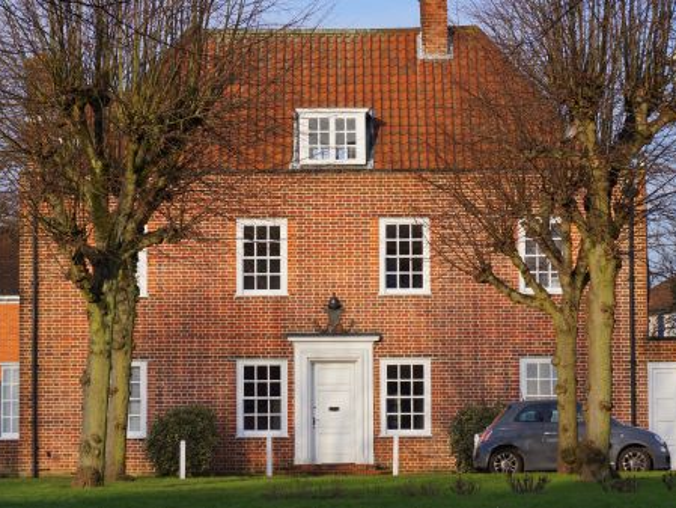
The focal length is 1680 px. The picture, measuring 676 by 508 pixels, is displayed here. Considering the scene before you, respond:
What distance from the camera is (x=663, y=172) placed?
2315 cm

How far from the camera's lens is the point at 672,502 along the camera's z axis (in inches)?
723

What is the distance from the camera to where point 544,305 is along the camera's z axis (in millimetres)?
26689

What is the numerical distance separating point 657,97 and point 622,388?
14040mm

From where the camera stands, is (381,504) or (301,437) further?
(301,437)

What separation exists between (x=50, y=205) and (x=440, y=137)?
13171mm

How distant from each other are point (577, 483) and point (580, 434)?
927cm

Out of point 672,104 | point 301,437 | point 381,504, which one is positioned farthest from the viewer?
point 301,437

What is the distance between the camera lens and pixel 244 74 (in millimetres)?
25468

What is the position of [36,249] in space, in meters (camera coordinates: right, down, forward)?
(-6.40, -0.10, 35.81)

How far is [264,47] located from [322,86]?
29.7 ft

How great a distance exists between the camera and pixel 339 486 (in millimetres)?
22391

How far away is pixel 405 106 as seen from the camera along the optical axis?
120 ft

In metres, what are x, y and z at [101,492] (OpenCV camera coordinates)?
(-3.11, 3.13, 22.16)

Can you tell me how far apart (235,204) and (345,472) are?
19.9 ft

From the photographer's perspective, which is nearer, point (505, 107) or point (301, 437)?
point (505, 107)

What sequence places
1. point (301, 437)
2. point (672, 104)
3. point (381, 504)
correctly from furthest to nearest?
point (301, 437), point (672, 104), point (381, 504)

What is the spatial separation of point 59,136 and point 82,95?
41.1 inches

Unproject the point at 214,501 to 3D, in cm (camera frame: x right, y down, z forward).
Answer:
(-144, 288, 1959)

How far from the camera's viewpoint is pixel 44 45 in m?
23.1

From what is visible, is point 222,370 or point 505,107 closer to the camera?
point 505,107

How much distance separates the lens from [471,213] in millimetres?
26903

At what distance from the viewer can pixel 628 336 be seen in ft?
117
